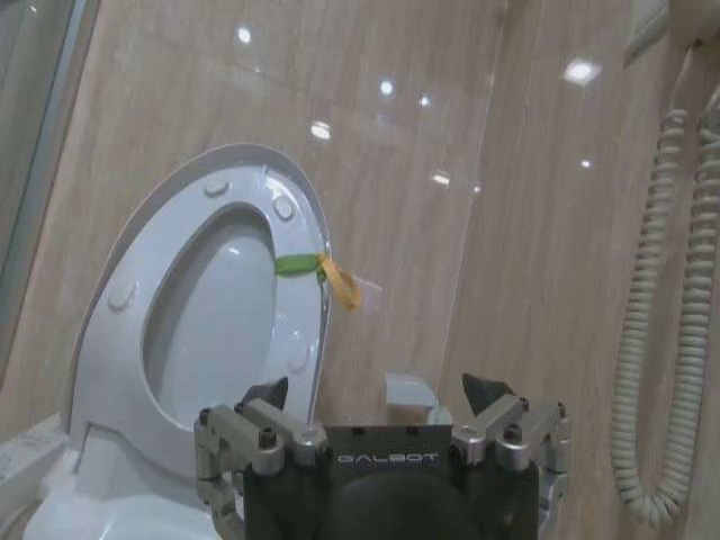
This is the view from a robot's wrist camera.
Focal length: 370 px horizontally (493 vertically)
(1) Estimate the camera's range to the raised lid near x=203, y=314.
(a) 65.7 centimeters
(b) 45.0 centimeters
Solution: (a) 65.7 centimeters
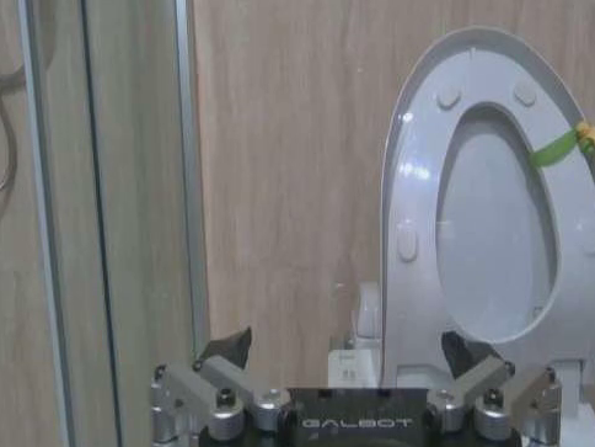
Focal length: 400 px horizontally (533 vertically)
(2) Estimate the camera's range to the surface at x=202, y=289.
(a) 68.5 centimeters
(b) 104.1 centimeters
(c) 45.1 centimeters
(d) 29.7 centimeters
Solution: (b) 104.1 centimeters
